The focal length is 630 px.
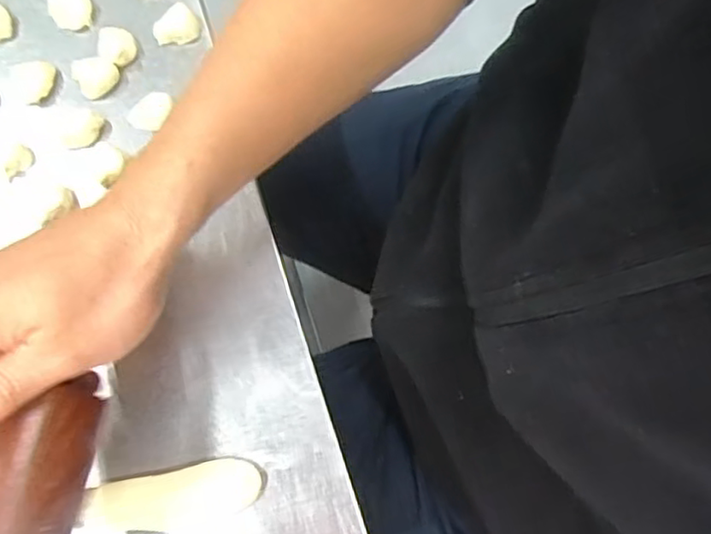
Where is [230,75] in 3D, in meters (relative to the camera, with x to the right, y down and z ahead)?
(-0.059, -0.091, 0.306)

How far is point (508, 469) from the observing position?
1.160ft

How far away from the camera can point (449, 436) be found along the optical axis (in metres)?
0.371

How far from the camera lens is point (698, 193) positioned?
0.180m

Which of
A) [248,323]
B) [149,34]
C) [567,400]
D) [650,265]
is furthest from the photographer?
[149,34]

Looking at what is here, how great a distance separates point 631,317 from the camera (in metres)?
0.204

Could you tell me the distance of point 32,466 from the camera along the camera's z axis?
0.286m

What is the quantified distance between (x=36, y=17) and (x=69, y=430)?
30.6cm

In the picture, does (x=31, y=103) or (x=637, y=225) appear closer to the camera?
(x=637, y=225)

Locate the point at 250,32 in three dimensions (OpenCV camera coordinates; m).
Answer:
(-0.050, -0.111, 0.306)

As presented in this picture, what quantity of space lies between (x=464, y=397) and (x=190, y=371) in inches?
6.69

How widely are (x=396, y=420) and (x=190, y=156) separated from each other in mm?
277

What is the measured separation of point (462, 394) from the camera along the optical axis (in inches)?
14.92

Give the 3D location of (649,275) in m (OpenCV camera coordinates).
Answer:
(0.093, 0.003, 0.196)

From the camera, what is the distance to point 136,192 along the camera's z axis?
299mm

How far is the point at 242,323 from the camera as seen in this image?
15.81 inches

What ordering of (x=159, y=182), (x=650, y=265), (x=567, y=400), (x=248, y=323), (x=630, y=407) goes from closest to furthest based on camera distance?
1. (x=650, y=265)
2. (x=630, y=407)
3. (x=567, y=400)
4. (x=159, y=182)
5. (x=248, y=323)

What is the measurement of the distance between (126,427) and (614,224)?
312 millimetres

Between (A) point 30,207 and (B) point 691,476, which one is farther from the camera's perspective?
(A) point 30,207

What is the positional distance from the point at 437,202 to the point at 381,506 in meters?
0.220

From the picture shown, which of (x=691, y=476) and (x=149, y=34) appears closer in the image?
(x=691, y=476)

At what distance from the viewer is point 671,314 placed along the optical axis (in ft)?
0.629

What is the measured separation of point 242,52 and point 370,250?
0.329 metres
